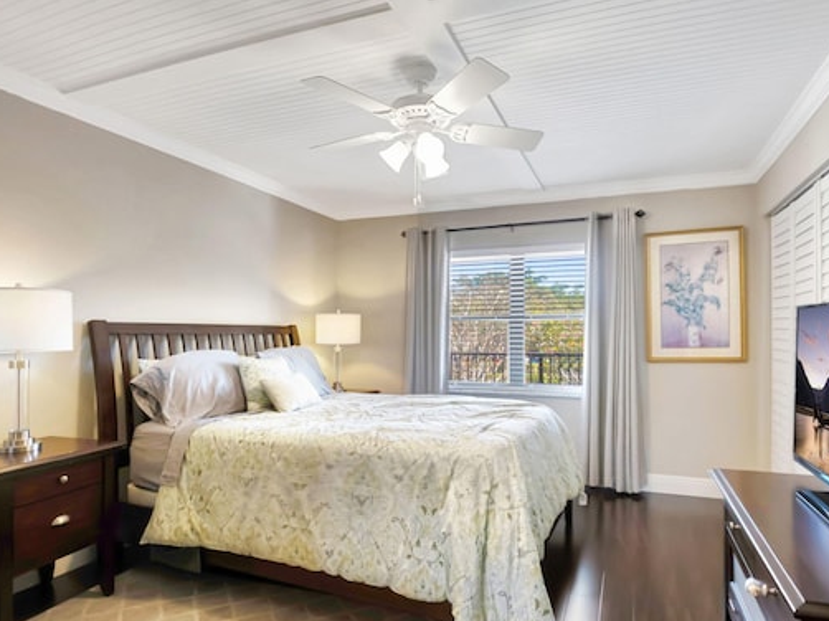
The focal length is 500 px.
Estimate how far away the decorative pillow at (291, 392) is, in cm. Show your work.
Edge pixels: (268, 398), (313, 386)
Physical size ≈ 28.9 cm
Size in the image = √((313 − 268)² + (398 − 386)²) = 47 px
Depth = focal length × physical size / size in the image = 500 × 28.9 / 47 = 307.4 cm
